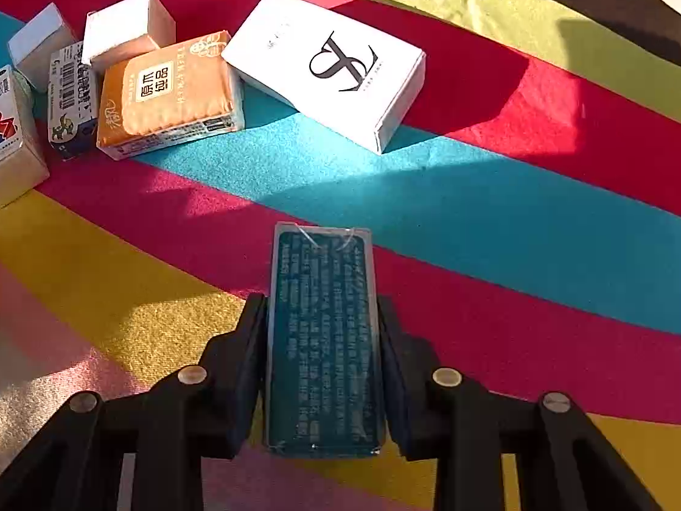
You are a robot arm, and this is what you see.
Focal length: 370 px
Width of the teal box seen at (325, 408) please. Use millimeters.
29 mm.
Now find how far the teal box seen at (325, 408) is from the small white cube box seen at (48, 31). Use millimeters.
252 mm.
Could you estimate how far the large white box seen at (4, 164) is from the camera (millimeters)?
138 mm.
